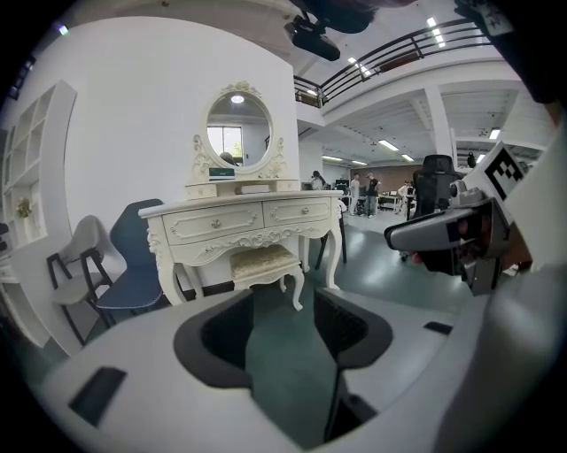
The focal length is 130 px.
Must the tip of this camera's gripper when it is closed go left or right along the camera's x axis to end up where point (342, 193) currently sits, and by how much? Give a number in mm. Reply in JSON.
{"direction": "right", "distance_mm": 321}

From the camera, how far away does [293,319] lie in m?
0.722

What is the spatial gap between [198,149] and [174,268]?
0.655 m

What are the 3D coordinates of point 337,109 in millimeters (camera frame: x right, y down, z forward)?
(1058, -2348, 2035)

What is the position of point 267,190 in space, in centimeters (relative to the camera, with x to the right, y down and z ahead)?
(-8.7, -19.2, 68.2)

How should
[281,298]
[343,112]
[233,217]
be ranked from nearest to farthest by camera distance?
[233,217] → [281,298] → [343,112]

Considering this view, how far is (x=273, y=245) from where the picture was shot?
82.1 cm

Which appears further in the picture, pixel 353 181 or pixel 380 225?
pixel 353 181

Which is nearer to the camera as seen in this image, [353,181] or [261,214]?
[261,214]

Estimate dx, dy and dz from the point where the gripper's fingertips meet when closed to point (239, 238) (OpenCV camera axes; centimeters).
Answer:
(-18.5, -0.8, 41.2)

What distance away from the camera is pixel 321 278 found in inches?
43.35

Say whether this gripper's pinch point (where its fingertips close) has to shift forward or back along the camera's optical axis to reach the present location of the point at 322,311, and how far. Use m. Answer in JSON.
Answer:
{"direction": "back", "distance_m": 0.029}

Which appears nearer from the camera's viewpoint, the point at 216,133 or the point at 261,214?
the point at 261,214

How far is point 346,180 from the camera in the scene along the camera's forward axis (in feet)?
15.611

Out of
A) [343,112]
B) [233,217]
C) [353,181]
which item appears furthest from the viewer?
[353,181]

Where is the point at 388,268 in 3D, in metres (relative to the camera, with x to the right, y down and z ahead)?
(1.055, 0.417, 1.116)

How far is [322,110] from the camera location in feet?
7.187

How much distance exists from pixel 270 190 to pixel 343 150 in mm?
4822

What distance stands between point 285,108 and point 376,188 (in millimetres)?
4833

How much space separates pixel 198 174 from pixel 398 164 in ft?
21.342

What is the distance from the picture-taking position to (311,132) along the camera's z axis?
2.750 metres

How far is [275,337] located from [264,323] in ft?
0.388

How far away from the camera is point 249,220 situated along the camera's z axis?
531 millimetres

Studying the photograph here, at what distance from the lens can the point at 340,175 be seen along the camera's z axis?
4.730 meters

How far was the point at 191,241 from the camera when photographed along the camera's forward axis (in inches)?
16.91

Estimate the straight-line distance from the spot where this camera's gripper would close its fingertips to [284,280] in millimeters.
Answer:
1072

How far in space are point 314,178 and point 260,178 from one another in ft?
10.512
